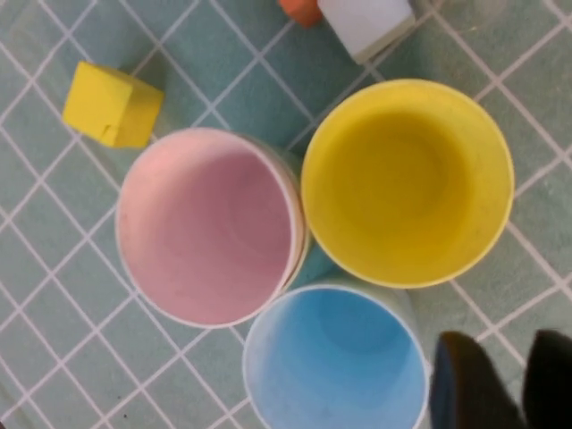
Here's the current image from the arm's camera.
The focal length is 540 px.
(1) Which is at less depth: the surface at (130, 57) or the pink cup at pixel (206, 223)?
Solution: the pink cup at pixel (206, 223)
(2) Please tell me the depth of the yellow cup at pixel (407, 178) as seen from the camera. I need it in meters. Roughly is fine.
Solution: about 0.28 meters
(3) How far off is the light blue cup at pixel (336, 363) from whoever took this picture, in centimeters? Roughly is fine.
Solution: about 28 centimeters
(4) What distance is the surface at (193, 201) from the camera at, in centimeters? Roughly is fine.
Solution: about 26 centimeters
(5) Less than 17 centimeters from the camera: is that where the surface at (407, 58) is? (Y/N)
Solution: N
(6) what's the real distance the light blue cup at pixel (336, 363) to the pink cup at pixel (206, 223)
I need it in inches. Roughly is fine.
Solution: about 4 inches
